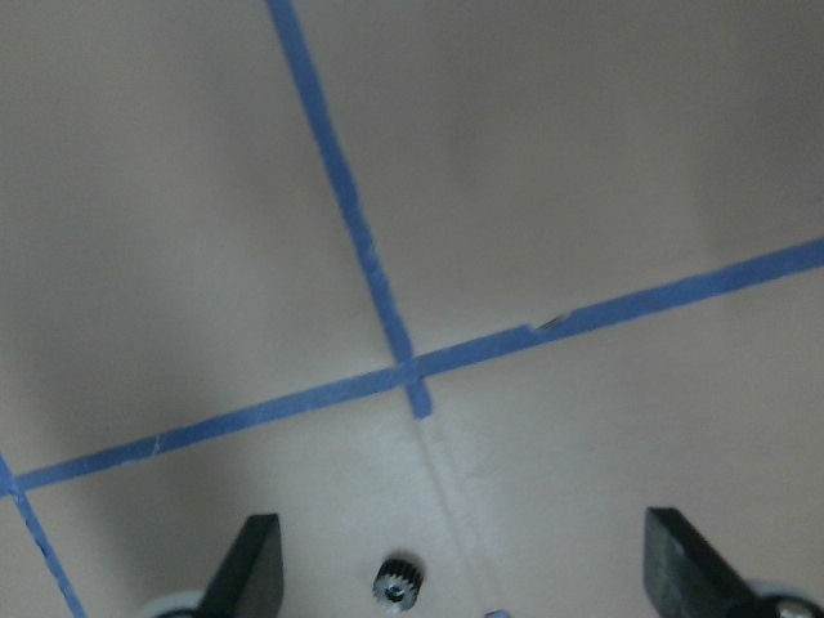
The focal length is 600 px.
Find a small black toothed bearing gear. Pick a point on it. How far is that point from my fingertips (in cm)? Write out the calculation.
Where the fingertips would meet: at (458, 524), depth ~ 16.0 cm
Small black toothed bearing gear: at (395, 586), depth ~ 28.5 cm
Forward = object depth - fingertip depth = 28.5 - 16.0 = 12.5 cm
Right of the fingertips ~ -2.1 cm
Down from the fingertips ~ 7.4 cm
Distance = sqrt(forward**2 + right**2 + down**2) = sqrt(12.5**2 + (-2.1)**2 + 7.4**2) = 14.7 cm
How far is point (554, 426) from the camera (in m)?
0.252
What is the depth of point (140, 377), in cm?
29.3
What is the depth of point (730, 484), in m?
0.242
